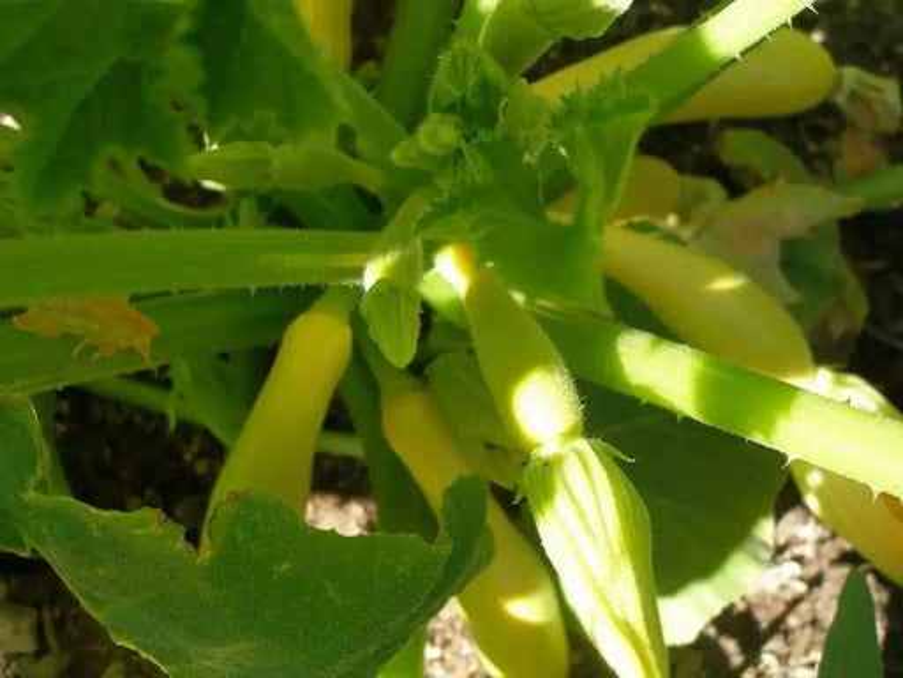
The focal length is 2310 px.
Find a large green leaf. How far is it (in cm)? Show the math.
Position in the image: (692, 504)
Edges: (646, 405), (734, 599)
Span in the image = sqrt((734 - 646)^2 + (599 - 405)^2) = 213 px
Real span: about 10.8 cm
Distance = focal length * real span / span in the image = 2310 * 10.8 / 213 = 117.1 cm
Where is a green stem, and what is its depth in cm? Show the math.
Position in the image: (194, 417)
Edges: (82, 385), (360, 452)
Span in the image = sqrt((360 - 82)^2 + (452 - 385)^2) = 286 px
Real span: about 14.8 cm
Distance = focal length * real span / span in the image = 2310 * 14.8 / 286 = 119.5 cm
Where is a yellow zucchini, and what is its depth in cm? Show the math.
Position in the image: (727, 92)
Edges: (537, 82), (833, 78)
Span in the image = sqrt((833 - 537)^2 + (82 - 78)^2) = 296 px
Real span: about 15.0 cm
Distance = focal length * real span / span in the image = 2310 * 15.0 / 296 = 117.1 cm
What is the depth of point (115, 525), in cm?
85.7
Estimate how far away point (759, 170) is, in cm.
127.6
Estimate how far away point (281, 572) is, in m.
0.870
